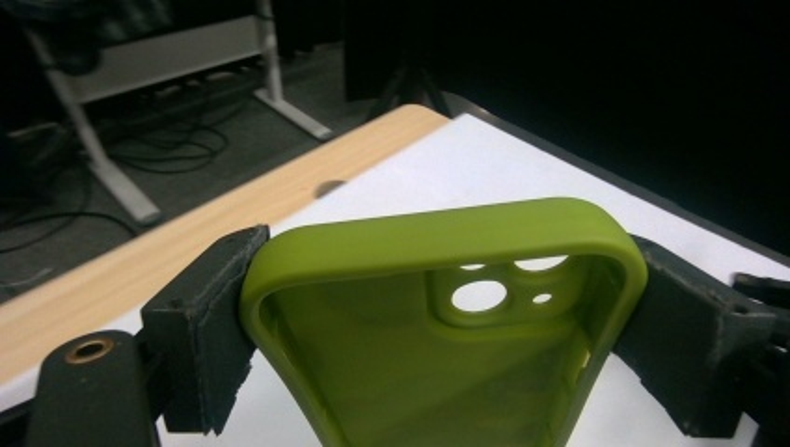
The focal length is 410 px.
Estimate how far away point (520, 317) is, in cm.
9.2
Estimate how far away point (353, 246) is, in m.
0.073
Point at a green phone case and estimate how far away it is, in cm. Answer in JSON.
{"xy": [410, 369], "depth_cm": 9.9}
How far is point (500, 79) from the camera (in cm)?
134.5
